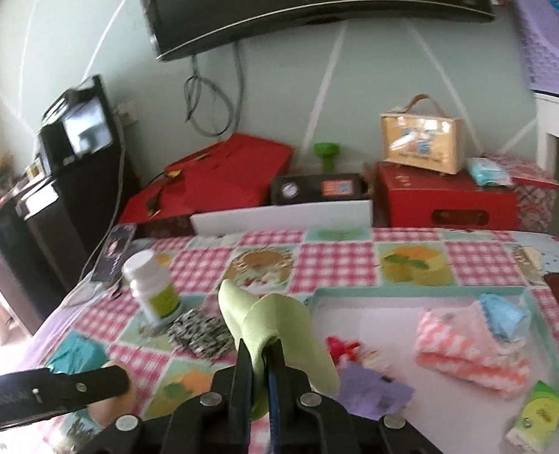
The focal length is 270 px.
Next: depth of the white tray located at x=365, y=317 minus depth of the pale green cloth located at x=273, y=330. In centimeters, please. Roughly is fine. Digits only.
18
How far from the camera would you say the small wooden case located at x=421, y=142 is (centimeters)? Roughly is fine. Digits only.
57
Depth estimate for the pink-and-white checked cloth located at x=467, y=347, please. In centimeters, please. Roughly is fine. Digits only.
17
The pale green cloth located at x=273, y=330 and the small wooden case located at x=421, y=142: distance (centimeters)? Roughly is fine. Digits only.
63
Given 7 cm, is the purple packet located at x=373, y=389 nearer the camera than that? Write 1 for yes and 0 for no.
0
